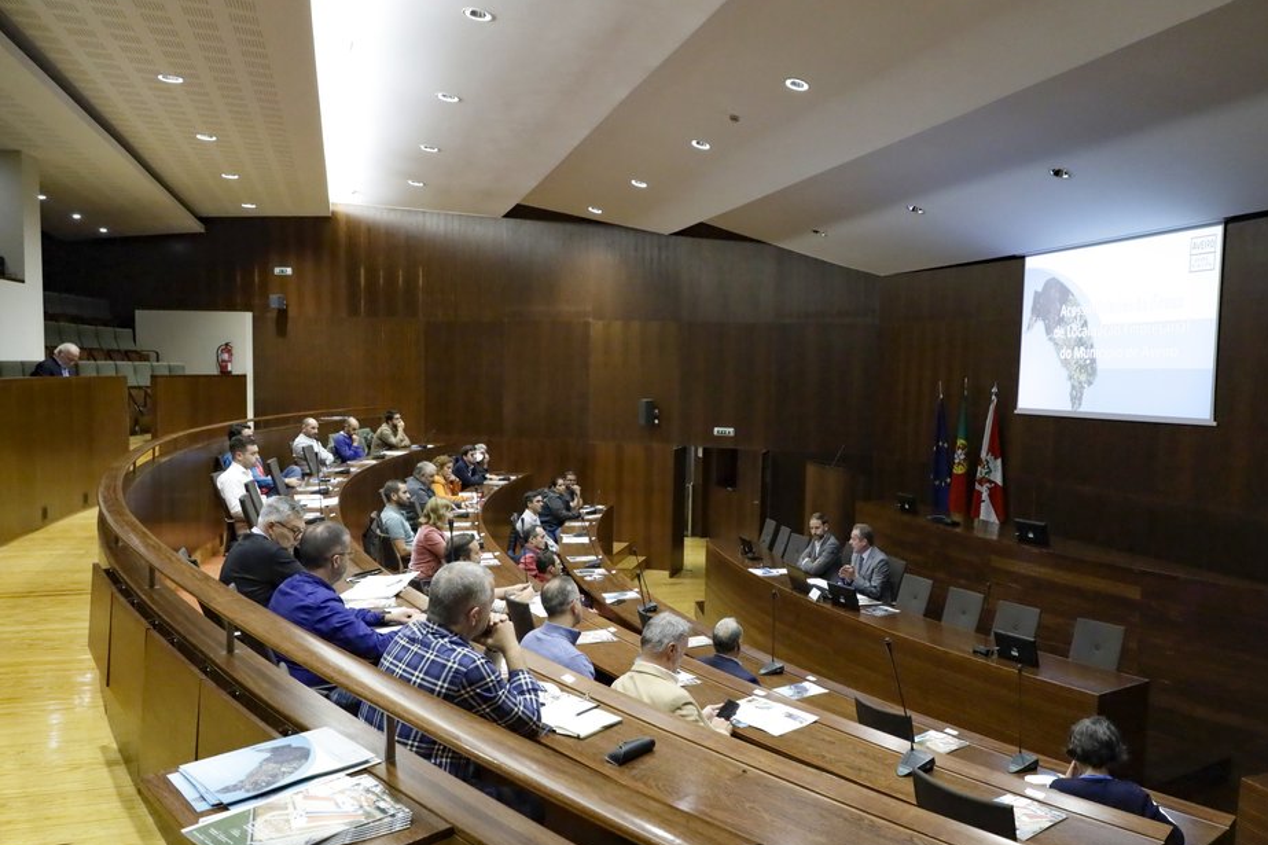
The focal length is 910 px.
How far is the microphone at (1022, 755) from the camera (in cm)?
334.0
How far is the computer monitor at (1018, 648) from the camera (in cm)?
513.5
